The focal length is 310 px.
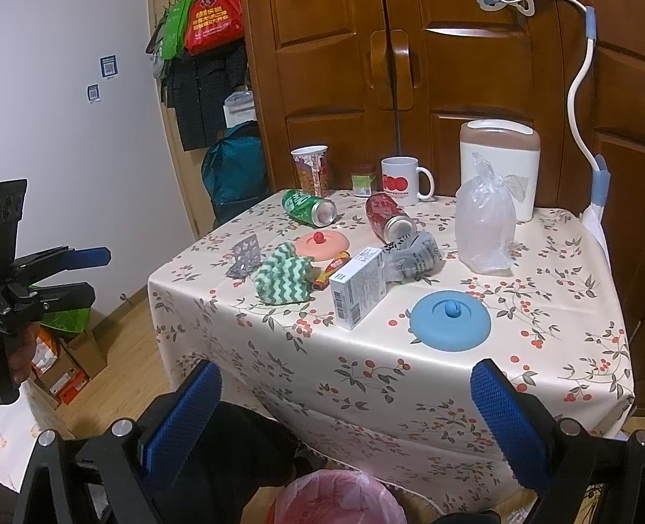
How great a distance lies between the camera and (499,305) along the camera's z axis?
368mm

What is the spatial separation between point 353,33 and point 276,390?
2.780ft

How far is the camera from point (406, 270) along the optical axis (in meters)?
0.431

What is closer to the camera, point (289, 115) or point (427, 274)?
point (427, 274)

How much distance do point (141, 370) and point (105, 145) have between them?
149.4cm

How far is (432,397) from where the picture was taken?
34.6cm

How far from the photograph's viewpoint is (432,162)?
72.5 cm

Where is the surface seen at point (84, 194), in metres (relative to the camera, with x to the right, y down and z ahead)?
(-1.590, -0.467, 1.586)

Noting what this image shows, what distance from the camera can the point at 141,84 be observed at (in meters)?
1.727

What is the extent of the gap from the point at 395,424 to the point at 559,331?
0.273 metres

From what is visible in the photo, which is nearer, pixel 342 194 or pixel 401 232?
pixel 401 232

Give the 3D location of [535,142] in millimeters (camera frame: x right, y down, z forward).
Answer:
(419, -247, 480)

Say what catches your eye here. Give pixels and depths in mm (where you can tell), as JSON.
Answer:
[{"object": "knotted clear plastic bag", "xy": [485, 222]}, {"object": "pink plastic bag", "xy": [337, 521], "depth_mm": 614}, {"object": "crushed grey wrapper", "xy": [412, 257], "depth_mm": 419}, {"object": "barcode", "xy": [354, 312], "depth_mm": 379}, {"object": "round blue silicone lid", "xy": [450, 318], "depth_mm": 355}]

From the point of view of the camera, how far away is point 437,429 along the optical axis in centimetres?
37.7

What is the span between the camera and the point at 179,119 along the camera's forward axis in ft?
5.828

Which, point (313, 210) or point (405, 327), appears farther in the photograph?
point (313, 210)

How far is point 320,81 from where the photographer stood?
75.4 cm

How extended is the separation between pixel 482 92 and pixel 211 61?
161.3 centimetres
